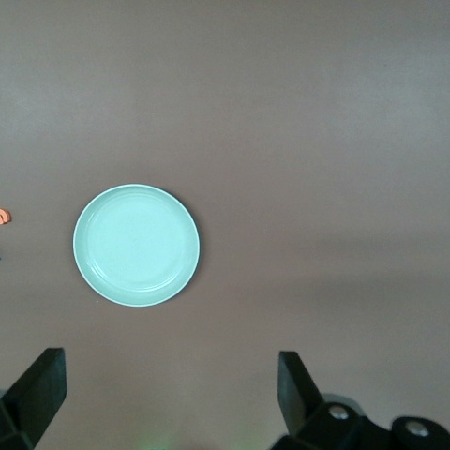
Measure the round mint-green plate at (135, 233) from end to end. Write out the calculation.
Physical span ≈ 19.8 cm
Opposite edges: (73, 245), (199, 245)
Apparent span = 199 − 73 = 126 px
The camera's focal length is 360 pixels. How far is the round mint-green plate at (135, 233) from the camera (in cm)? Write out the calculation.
Distance from the camera = focal length × physical span ÷ apparent span = 360 × 19.8 ÷ 126 = 56.6 cm
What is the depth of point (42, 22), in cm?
53.1
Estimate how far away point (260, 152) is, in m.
0.563
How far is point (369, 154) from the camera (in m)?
0.561
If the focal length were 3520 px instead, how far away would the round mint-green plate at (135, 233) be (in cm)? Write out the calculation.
Distance from the camera = focal length × physical span ÷ apparent span = 3520 × 19.8 ÷ 126 = 553.1 cm
